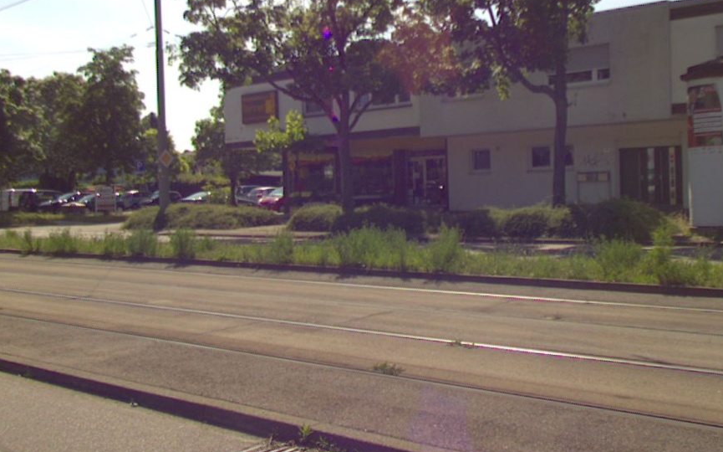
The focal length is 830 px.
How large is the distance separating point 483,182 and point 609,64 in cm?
759

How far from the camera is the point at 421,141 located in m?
36.5

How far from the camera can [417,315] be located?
9.54m

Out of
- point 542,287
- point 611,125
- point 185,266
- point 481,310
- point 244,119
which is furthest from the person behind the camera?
point 244,119

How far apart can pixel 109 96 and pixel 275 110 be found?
1329cm

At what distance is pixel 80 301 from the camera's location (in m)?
12.0

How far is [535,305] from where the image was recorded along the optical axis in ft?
33.3

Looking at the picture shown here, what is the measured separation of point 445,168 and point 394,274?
3073cm

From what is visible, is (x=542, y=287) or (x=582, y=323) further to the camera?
(x=542, y=287)

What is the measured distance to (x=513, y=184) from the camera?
33.6 metres

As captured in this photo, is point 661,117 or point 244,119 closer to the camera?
point 661,117

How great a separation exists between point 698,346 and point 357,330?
3338 mm

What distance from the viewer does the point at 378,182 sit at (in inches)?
1766

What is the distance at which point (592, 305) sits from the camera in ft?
33.0

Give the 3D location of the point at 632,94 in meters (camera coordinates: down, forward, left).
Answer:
(-4.33, 28.31, -9.10)

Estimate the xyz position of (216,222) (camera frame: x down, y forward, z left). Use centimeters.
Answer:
(-16, 3113, 549)

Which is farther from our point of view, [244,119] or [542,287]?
[244,119]

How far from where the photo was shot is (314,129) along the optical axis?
3763 cm

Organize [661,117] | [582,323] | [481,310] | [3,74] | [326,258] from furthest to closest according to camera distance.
[3,74]
[661,117]
[326,258]
[481,310]
[582,323]

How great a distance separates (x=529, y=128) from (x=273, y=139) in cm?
1057

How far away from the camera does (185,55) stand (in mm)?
25791

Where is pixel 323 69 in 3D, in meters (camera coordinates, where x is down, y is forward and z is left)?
(-4.83, 26.39, 1.24)

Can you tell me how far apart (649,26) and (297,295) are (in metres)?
20.3
